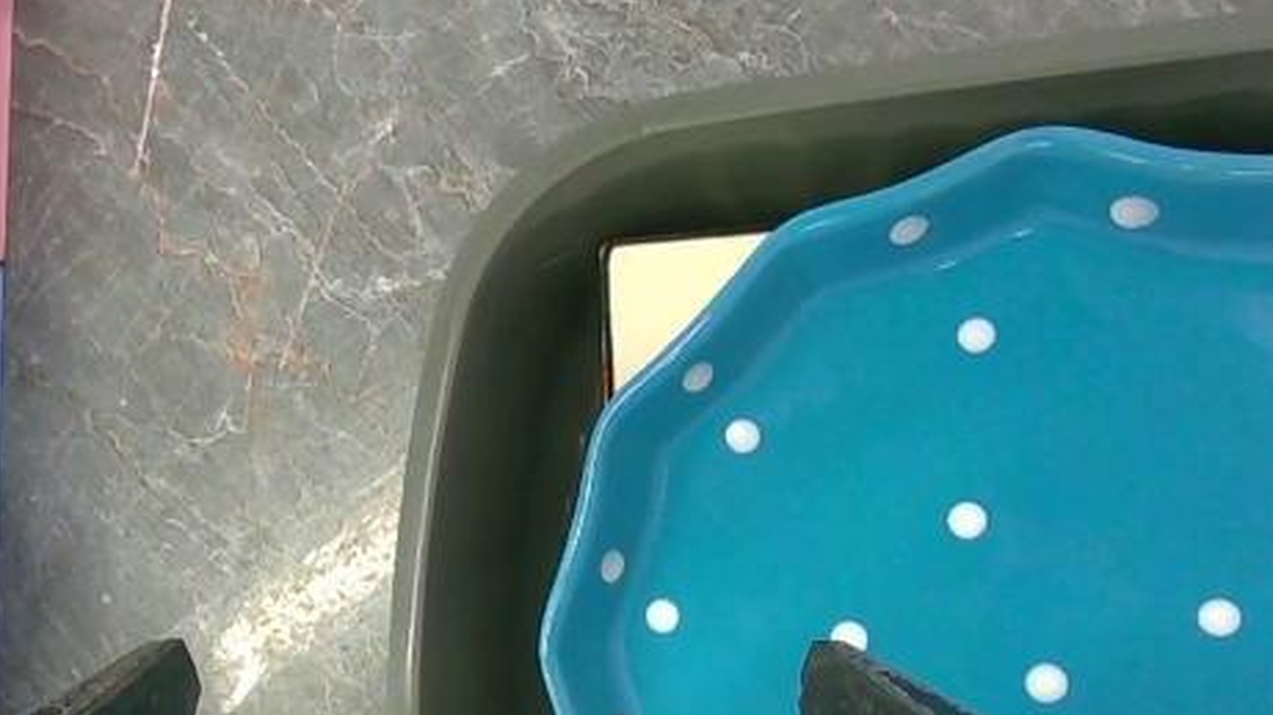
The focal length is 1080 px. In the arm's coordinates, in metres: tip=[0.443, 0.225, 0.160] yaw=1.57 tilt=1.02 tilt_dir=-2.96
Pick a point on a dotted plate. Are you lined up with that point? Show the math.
Dotted plate: at (1031, 423)
Spot straight below the gripper: (617, 668)
Offset right in the picture: about 0.085 m
Offset up in the picture: about 0.047 m
Picture right, in the arm's axes = (cos(yaw), sin(yaw)) = (cos(1.57), sin(1.57)) = (0.001, 1.000)
Picture up, in the arm's axes = (-sin(yaw), cos(yaw)) = (-1.000, 0.001)
Move = offset right * picture right + offset up * picture up = 0.085 * (0.001, 1.000) + 0.047 * (-1.000, 0.001) = (-0.047, 0.085) m
Target = tip + move = (0.443, 0.225) + (-0.047, 0.085) = (0.396, 0.310) m
Distance to move = sqrt((-0.047)^2 + 0.085^2) = 0.097 m
Lined up (within 0.02 m)? 0.097 >= 0.02, so no
